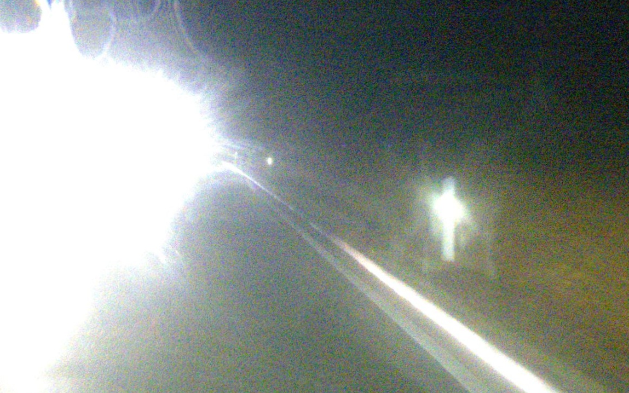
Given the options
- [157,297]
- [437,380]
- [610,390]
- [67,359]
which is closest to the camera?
[610,390]

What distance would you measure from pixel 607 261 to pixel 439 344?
2689mm

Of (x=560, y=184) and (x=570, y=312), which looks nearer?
(x=570, y=312)

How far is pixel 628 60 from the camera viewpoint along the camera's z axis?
96.4ft

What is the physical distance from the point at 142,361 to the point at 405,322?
3.69 m

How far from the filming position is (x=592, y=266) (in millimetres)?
16502

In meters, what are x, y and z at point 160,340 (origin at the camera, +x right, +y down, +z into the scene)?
(-1.17, 1.09, 14.30)

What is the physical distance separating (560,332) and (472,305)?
2.17 m

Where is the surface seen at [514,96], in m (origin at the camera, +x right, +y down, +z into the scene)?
(4.43, -2.21, 41.81)

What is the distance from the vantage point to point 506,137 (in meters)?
33.8

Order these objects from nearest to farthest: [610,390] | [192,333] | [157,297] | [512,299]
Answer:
[610,390] < [192,333] < [512,299] < [157,297]

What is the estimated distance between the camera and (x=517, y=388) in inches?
461

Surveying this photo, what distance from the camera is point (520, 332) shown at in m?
14.0

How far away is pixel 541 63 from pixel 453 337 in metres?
22.6

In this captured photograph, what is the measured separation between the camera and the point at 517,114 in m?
37.7

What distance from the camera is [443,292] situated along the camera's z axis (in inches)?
696

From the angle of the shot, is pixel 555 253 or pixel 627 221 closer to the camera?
pixel 627 221

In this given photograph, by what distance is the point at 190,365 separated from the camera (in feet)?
41.2

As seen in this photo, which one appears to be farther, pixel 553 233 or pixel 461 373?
pixel 553 233

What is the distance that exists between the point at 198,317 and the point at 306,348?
2144mm

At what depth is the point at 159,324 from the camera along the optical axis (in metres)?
15.4

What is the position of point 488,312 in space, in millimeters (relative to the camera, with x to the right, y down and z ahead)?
(1425, 943, 15507)

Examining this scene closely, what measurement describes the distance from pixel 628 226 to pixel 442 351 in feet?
12.6
